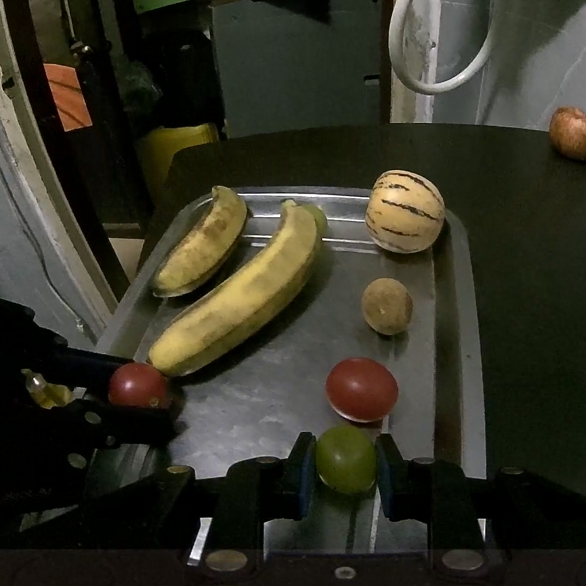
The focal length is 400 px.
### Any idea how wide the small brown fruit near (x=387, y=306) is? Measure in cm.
Approx. 2.7 centimeters

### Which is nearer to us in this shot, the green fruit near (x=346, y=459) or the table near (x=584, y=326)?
The green fruit

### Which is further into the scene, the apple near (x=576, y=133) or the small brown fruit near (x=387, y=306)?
The apple

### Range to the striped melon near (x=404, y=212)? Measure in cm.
Approx. 22.2 centimeters

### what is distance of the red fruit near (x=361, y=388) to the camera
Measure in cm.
Approx. 17.4 centimeters

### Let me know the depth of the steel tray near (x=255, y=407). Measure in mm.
Approx. 197 millimeters

